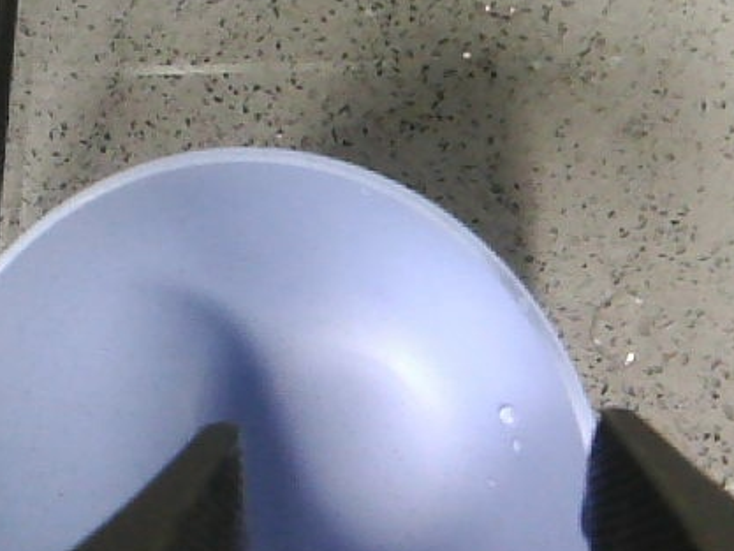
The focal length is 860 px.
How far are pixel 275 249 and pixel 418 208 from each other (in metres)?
0.049

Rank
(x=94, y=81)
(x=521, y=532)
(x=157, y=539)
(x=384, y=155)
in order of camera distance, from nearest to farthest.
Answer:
(x=157, y=539)
(x=521, y=532)
(x=384, y=155)
(x=94, y=81)

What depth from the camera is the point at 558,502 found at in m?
0.184

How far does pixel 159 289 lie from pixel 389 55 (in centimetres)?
9.6

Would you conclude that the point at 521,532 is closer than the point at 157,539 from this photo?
No

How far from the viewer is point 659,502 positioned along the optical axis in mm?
88

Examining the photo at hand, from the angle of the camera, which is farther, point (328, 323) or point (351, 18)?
point (351, 18)

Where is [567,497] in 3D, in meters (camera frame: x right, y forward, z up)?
(0.042, 0.178, -0.046)

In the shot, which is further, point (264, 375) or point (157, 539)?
point (264, 375)

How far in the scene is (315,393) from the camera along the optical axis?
0.235 m

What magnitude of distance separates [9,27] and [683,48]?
206 millimetres

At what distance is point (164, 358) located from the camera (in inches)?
8.87

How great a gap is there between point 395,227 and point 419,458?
0.072 m

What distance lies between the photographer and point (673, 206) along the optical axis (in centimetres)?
22.6

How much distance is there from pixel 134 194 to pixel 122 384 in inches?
2.24

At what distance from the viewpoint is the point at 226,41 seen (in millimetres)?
262

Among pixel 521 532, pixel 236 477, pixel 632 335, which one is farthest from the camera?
pixel 632 335

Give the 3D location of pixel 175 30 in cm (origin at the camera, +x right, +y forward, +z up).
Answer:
(-5.9, 26.7, 7.5)

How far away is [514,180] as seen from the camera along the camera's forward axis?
0.237m

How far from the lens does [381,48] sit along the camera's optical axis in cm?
25.1

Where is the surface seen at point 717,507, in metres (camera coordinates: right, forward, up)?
(0.035, 0.086, -0.023)

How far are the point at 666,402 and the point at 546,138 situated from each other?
0.256 feet

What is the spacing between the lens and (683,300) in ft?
0.735
